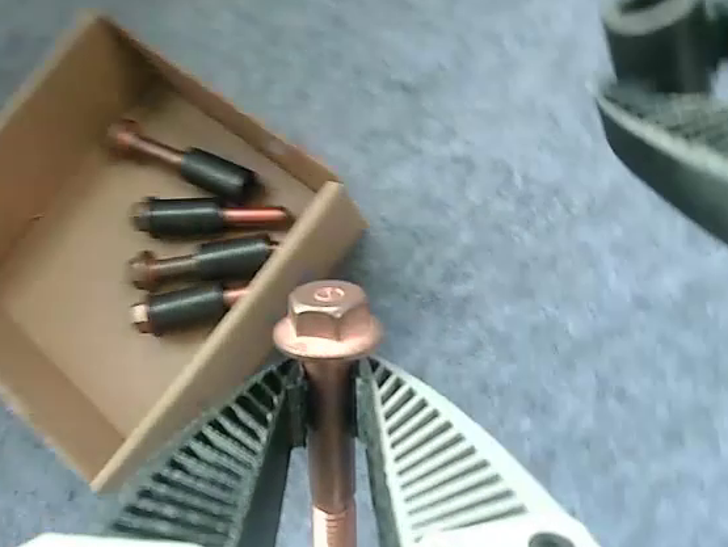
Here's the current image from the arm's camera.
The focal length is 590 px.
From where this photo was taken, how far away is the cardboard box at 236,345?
23.5 centimeters.

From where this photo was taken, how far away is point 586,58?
27.2 centimeters.

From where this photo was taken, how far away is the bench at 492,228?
26.3 centimeters.

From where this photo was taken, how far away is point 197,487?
8.4 centimeters.

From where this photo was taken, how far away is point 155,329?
26.5 centimeters.

